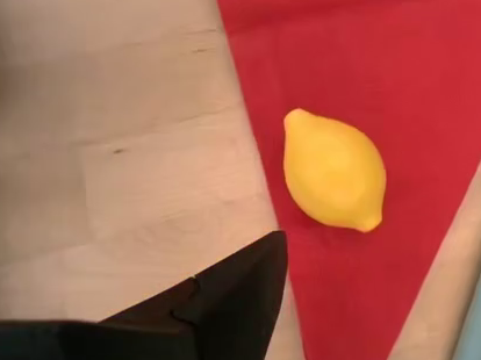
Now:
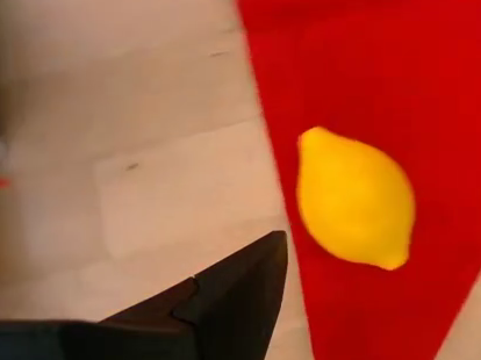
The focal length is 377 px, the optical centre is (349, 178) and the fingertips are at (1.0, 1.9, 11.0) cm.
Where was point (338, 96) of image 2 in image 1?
[313, 87]
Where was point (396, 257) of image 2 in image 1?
[371, 220]
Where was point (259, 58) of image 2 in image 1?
[240, 53]
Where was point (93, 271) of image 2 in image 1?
[76, 251]
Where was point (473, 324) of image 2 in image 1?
[437, 284]
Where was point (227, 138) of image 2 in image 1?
[210, 124]
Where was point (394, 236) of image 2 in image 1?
[369, 202]
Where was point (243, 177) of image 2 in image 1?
[226, 158]
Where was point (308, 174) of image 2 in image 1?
[291, 149]
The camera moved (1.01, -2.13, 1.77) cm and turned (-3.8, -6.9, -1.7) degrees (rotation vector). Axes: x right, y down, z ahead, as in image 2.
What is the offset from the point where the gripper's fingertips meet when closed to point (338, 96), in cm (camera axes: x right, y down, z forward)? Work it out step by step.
Match in image 1: (313, 87)
Lens distortion: small
Without the rotation = (313, 87) rotated by (3.8, 6.9, 1.7) degrees = (361, 60)
Disparity in y = 60 − 96 = -36 px
Pixels from centre = 60 − 178 = -118 px
Depth = (focal length × move down − pixels from centre × move ahead) ÷ disparity = (377 × (-2.13) − (-118) × 1.77) ÷ (-36) = (-803.01 − (-208.86)) ÷ (-36) = -594.15 ÷ (-36) = 16.5 cm
Right of the camera = (x − centre x) × depth ÷ focal length = (338 − 349) × 16.5 ÷ 377 = -0.5 cm
Down from the camera = (y − centre y) × depth ÷ focal length = (96 − 178) × 16.5 ÷ 377 = -3.6 cm
From the fingertips = (right, down, depth) − fingertips = (-0.5, -3.6, 16.5) − (1.0, 1.9, 11.0) = (-1.5, -5.5, 5.5) cm
Is that point where the fingertips would close? no
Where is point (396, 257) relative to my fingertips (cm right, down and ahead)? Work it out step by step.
Match in image 1: (371, 220)
Lens distortion: small
Without the rotation = (371, 220) rotated by (3.8, 6.9, 1.7) degrees = (416, 197)
Disparity in y = 197 − 257 = -60 px
Pixels from centre = 197 − 178 = 19 px
Depth = (focal length × move down − pixels from centre × move ahead) ÷ disparity = (377 × (-2.13) − 19 × 1.77) ÷ (-60) = (-803.01 − 33.63) ÷ (-60) = -836.64 ÷ (-60) = 13.9 cm
Right of the camera = (x − centre x) × depth ÷ focal length = (396 − 349) × 13.9 ÷ 377 = 1.7 cm
Down from the camera = (y − centre y) × depth ÷ focal length = (257 − 178) × 13.9 ÷ 377 = 2.9 cm
From the fingertips = (right, down, depth) − fingertips = (1.7, 2.9, 13.9) − (1.0, 1.9, 11.0) = (0.7, 1.0, 2.9) cm
Is that point where the fingertips would close? no
